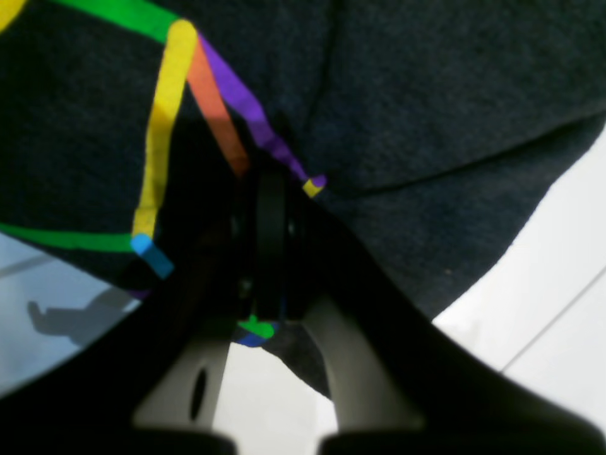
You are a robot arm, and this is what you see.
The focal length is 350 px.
Please compare pixel x=499, y=301 and pixel x=266, y=224 and say which is nearer to the camera.
A: pixel x=499, y=301
B: pixel x=266, y=224
B
Pixel x=442, y=250 and pixel x=442, y=310: distance?
A: 1 cm
B: 3 cm
B
Need depth of pixel x=591, y=28 from the camera.
A: 9 cm
B: 17 cm
A
Could you work out the distance between pixel x=266, y=224 and pixel x=499, y=301?
A: 18 cm
B: 38 cm
C: 79 cm
D: 9 cm
D
I want to know how far pixel x=442, y=250 is from the camera.
A: 6 cm
B: 11 cm
B
Camera-to-pixel x=8, y=318 range?
A: 20 cm
B: 12 cm
B
Camera distance of pixel x=2, y=341?
A: 25 cm
B: 49 cm
C: 13 cm
C
How far away from the viewer does pixel x=442, y=310 sit?
A: 4 cm
B: 12 cm
C: 7 cm
D: 21 cm
B
